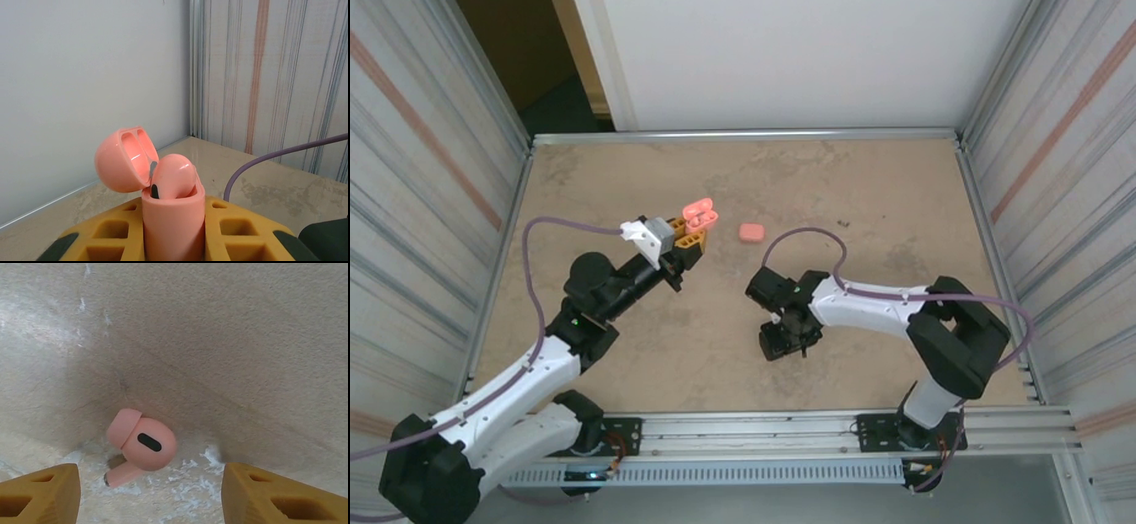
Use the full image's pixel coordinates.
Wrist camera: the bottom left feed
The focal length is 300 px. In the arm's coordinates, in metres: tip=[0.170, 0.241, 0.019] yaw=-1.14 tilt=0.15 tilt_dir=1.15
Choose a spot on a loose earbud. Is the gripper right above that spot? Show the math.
Loose earbud: pixel (142, 445)
Spot straight below the gripper: (151, 477)
Offset right in the picture ~ -0.003 m
Offset up in the picture ~ 0.011 m
Picture right, in the arm's axes = (cos(yaw), sin(yaw)) = (cos(-1.14), sin(-1.14)) = (0.418, -0.909)
Picture up, in the arm's axes = (-sin(yaw), cos(yaw)) = (0.909, 0.418)
Move = offset right * picture right + offset up * picture up = -0.003 * (0.418, -0.909) + 0.011 * (0.909, 0.418) = (0.009, 0.007) m
New position = tip + move = (0.170, 0.241) + (0.009, 0.007) = (0.179, 0.248) m
Length of the move = sqrt(0.009**2 + 0.007**2) = 0.011 m
Lined up (within 0.02 m)? 0.011 < 0.02, so yes
